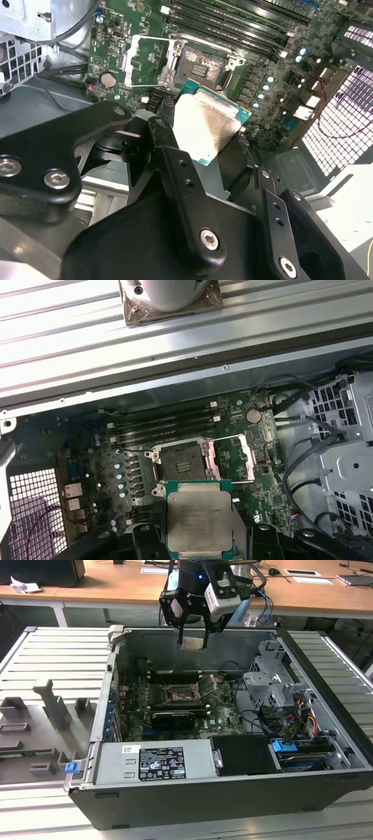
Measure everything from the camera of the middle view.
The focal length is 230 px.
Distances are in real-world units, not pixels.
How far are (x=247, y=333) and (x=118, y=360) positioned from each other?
0.696ft

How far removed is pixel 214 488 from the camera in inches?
6.36

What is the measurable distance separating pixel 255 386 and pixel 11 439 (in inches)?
11.62

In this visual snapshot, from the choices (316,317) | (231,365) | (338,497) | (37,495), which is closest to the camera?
(231,365)

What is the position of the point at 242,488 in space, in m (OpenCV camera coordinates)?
(0.082, 0.094, 0.329)

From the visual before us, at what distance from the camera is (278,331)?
0.364 metres

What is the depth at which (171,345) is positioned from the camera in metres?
0.372

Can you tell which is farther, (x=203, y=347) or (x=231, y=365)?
(x=203, y=347)

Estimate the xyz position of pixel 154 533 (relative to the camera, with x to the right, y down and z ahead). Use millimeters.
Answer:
(-14, 51, 106)

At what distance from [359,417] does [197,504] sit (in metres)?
0.219

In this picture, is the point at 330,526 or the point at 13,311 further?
the point at 13,311

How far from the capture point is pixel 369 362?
0.250 m

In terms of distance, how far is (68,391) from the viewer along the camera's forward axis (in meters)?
0.192

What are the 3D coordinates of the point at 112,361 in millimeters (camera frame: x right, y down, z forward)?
(-117, -99, 372)

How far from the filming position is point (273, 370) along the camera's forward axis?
0.260m

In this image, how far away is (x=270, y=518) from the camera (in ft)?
1.065

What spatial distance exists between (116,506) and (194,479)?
11.9 centimetres

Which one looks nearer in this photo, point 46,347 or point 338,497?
point 338,497

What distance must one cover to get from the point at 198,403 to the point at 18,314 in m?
0.333

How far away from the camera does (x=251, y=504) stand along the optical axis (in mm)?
327

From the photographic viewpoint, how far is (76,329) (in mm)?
374

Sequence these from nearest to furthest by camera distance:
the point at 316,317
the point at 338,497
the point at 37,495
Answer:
1. the point at 37,495
2. the point at 338,497
3. the point at 316,317

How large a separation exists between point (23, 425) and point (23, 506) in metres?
0.088
